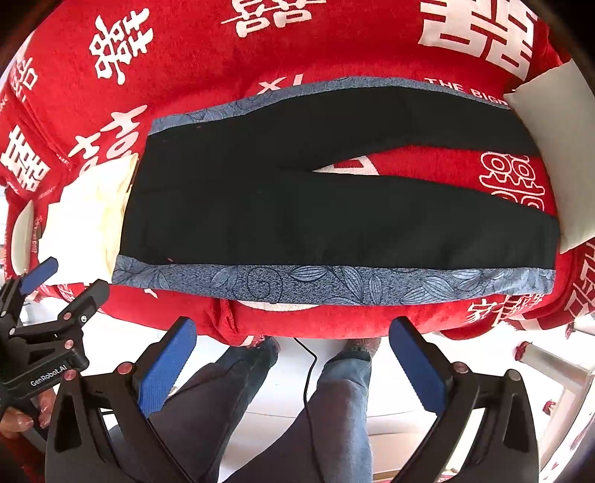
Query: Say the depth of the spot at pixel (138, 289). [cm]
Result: 37.9 centimetres
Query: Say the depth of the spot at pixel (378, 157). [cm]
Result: 29.6 centimetres
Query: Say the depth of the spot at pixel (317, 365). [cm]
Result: 78.4 centimetres
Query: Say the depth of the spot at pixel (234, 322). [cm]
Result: 37.9 centimetres
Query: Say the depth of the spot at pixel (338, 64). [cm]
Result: 34.3 centimetres
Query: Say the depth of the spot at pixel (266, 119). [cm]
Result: 34.9 centimetres
